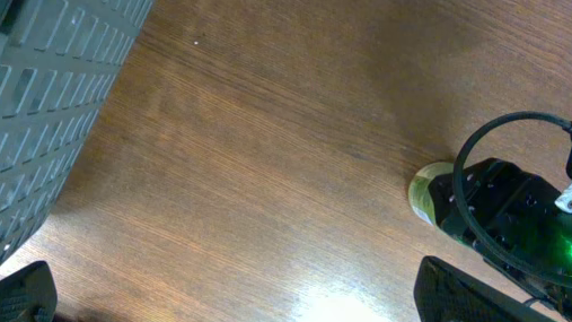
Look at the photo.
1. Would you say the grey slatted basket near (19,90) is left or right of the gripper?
Left
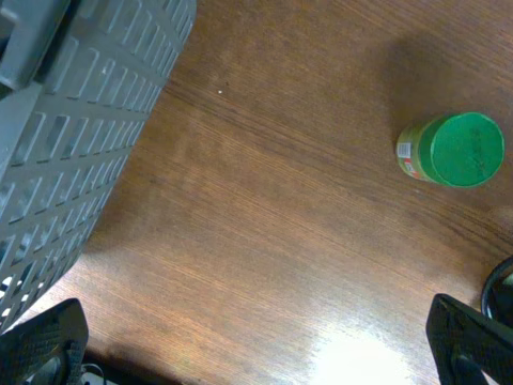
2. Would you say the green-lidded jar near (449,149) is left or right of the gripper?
Right
